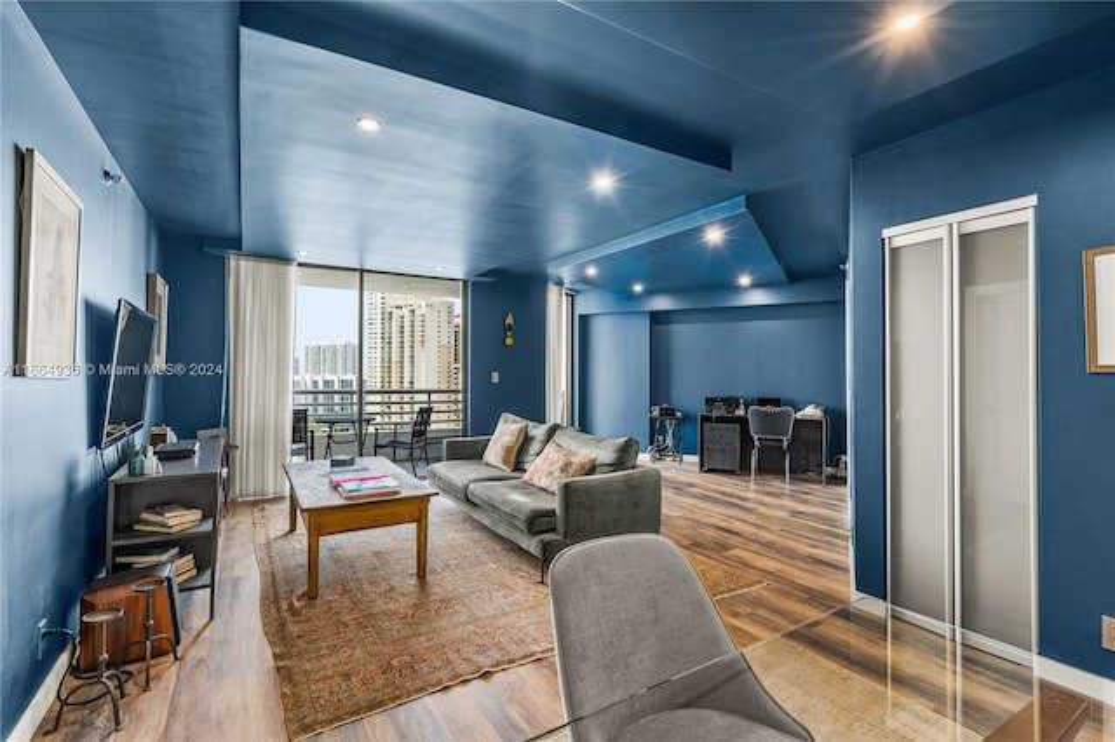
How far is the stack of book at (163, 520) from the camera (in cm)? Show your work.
Edge pixels: (137, 518), (203, 518)
Real size: about 33.5 cm
Apparent size = 203 - 137 = 66 px
Focal length: about 550 px
Distance = focal length * real size / apparent size = 550 * 33.5 / 66 = 279.2 cm
